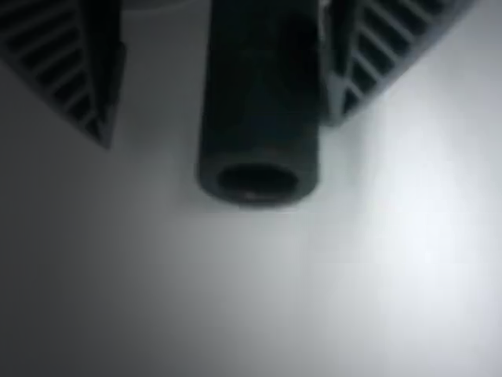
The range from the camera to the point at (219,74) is 3.5in.
